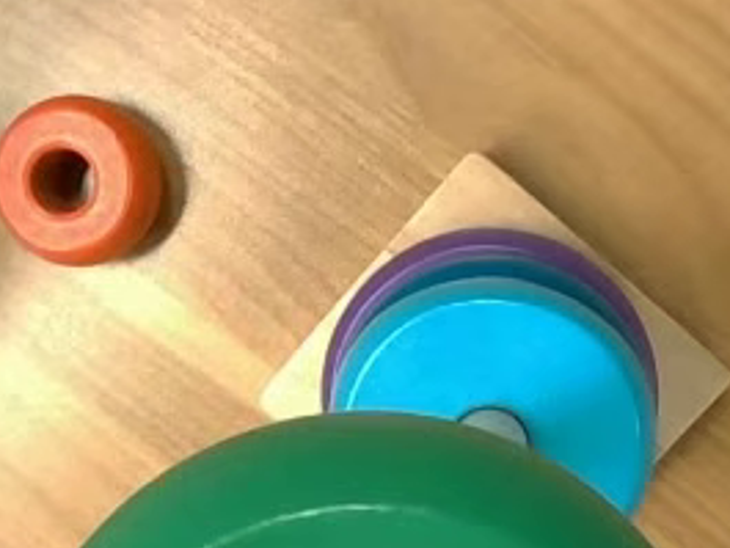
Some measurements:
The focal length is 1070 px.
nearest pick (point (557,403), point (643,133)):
point (557,403)
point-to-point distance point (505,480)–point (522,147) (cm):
20.6
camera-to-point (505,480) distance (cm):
7.8
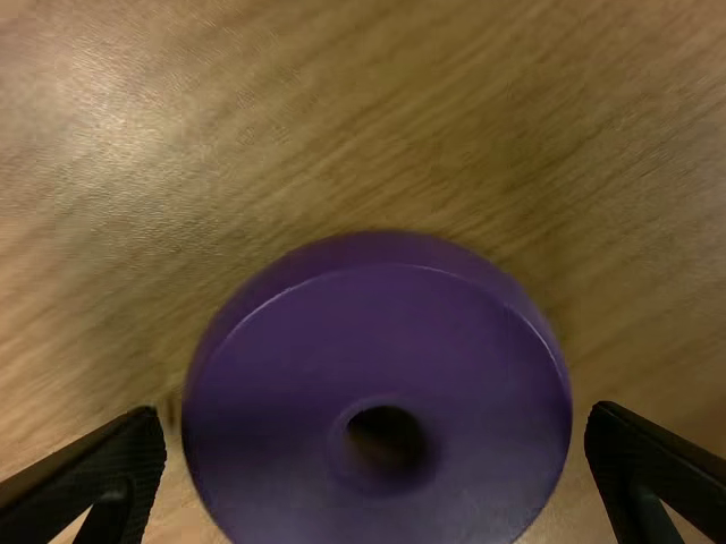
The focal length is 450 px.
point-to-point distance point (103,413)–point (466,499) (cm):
7.9
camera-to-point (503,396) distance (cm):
8.1
